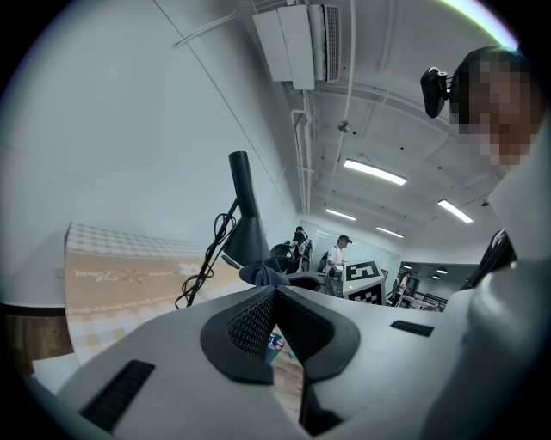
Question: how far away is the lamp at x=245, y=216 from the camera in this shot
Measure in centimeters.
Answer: 28.4 centimeters

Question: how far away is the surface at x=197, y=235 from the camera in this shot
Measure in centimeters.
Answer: 127.7 centimeters

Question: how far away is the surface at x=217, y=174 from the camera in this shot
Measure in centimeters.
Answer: 129.3 centimeters

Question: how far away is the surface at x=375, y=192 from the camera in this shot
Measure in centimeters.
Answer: 362.0 centimeters

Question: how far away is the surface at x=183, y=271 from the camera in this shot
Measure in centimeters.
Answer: 59.2 centimeters

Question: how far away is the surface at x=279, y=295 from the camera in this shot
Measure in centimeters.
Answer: 9.9 centimeters

